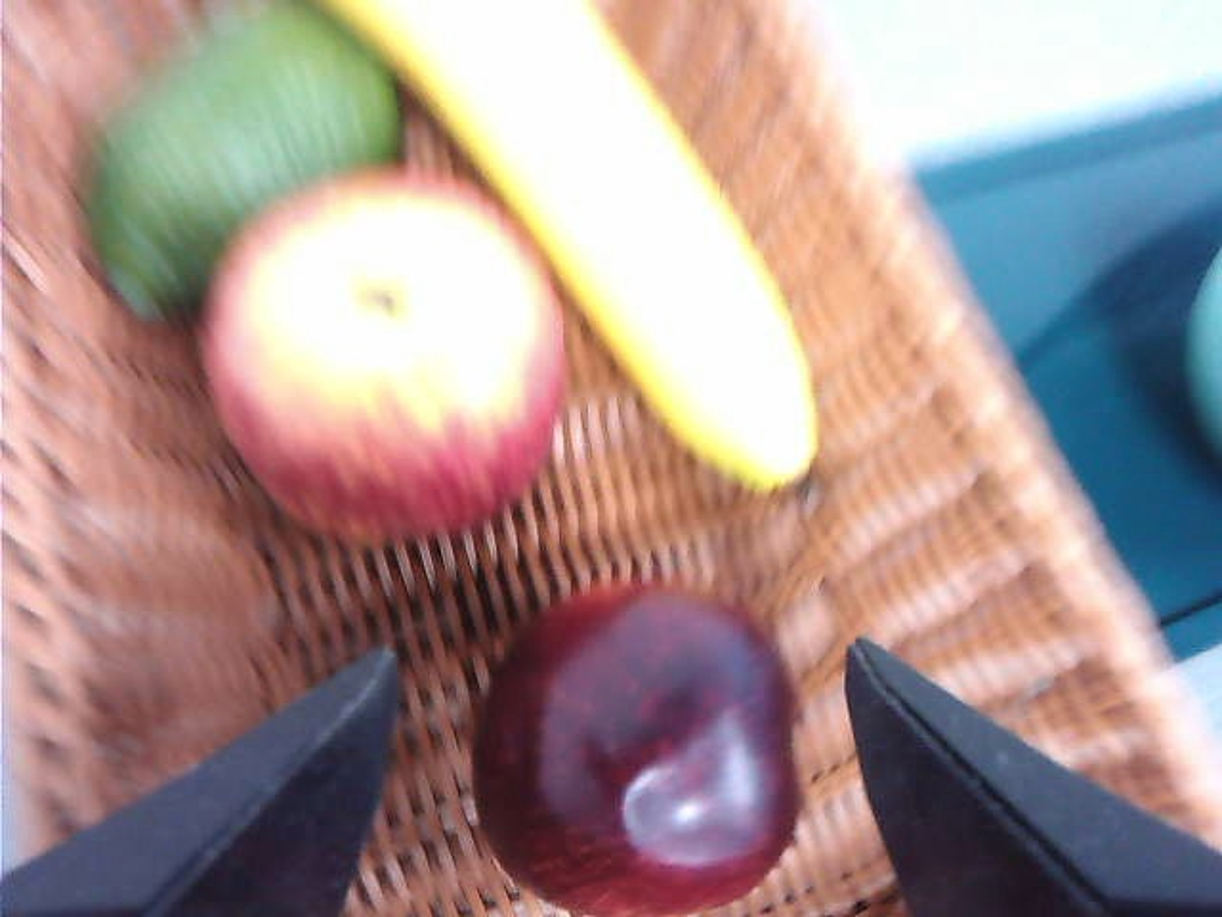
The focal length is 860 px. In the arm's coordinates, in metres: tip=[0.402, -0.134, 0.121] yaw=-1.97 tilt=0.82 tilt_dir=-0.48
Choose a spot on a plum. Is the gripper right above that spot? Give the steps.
Plum: at (634, 747)
Spot straight below the gripper: (621, 698)
Offset right in the image: about 0.002 m
Offset up in the image: about -0.008 m
Image right, in the arm's axes = (cos(yaw), sin(yaw)) = (cos(-1.97), sin(-1.97)) = (-0.389, -0.921)
Image up, in the arm's axes = (-sin(yaw), cos(yaw)) = (0.921, -0.389)
Move = offset right * image right + offset up * image up = 0.002 * (-0.389, -0.921) + (-0.008) * (0.921, -0.389) = (-0.008, 0.001) m
New position = tip + move = (0.402, -0.134) + (-0.008, 0.001) = (0.394, -0.133) m
Distance to move = sqrt((-0.008)^2 + 0.001^2) = 0.008 m
Lined up (within 0.02 m)? 0.008 < 0.02, so yes
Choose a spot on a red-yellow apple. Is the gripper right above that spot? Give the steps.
Red-yellow apple: at (386, 354)
Spot straight below the gripper: (621, 698)
Offset right in the image: about -0.042 m
Offset up in the image: about 0.057 m
Image right, in the arm's axes = (cos(yaw), sin(yaw)) = (cos(-1.97), sin(-1.97)) = (-0.389, -0.921)
Image up, in the arm's axes = (-sin(yaw), cos(yaw)) = (0.921, -0.389)
Move = offset right * image right + offset up * image up = -0.042 * (-0.389, -0.921) + 0.057 * (0.921, -0.389) = (0.069, 0.017) m
New position = tip + move = (0.402, -0.134) + (0.069, 0.017) = (0.471, -0.117) m
Distance to move = sqrt(0.069^2 + 0.017^2) = 0.071 m
Lined up (within 0.02 m)? 0.071 >= 0.02, so no
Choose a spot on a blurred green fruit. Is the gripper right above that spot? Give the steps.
Blurred green fruit: at (239, 149)
Spot straight below the gripper: (621, 698)
Offset right in the image: about -0.080 m
Offset up in the image: about 0.113 m
Image right, in the arm's axes = (cos(yaw), sin(yaw)) = (cos(-1.97), sin(-1.97)) = (-0.389, -0.921)
Image up, in the arm's axes = (-sin(yaw), cos(yaw)) = (0.921, -0.389)
Move = offset right * image right + offset up * image up = -0.080 * (-0.389, -0.921) + 0.113 * (0.921, -0.389) = (0.135, 0.030) m
New position = tip + move = (0.402, -0.134) + (0.135, 0.030) = (0.537, -0.104) m
Distance to move = sqrt(0.135^2 + 0.030^2) = 0.138 m
Lined up (within 0.02 m)? 0.138 >= 0.02, so no
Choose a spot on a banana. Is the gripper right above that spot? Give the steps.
Banana: at (602, 211)
Spot straight below the gripper: (621, 698)
Offset right in the image: about -0.003 m
Offset up in the image: about 0.107 m
Image right, in the arm's axes = (cos(yaw), sin(yaw)) = (cos(-1.97), sin(-1.97)) = (-0.389, -0.921)
Image up, in the arm's axes = (-sin(yaw), cos(yaw)) = (0.921, -0.389)
Move = offset right * image right + offset up * image up = -0.003 * (-0.389, -0.921) + 0.107 * (0.921, -0.389) = (0.100, -0.039) m
New position = tip + move = (0.402, -0.134) + (0.100, -0.039) = (0.502, -0.173) m
Distance to move = sqrt(0.100^2 + (-0.039)^2) = 0.107 m
Lined up (within 0.02 m)? 0.107 >= 0.02, so no
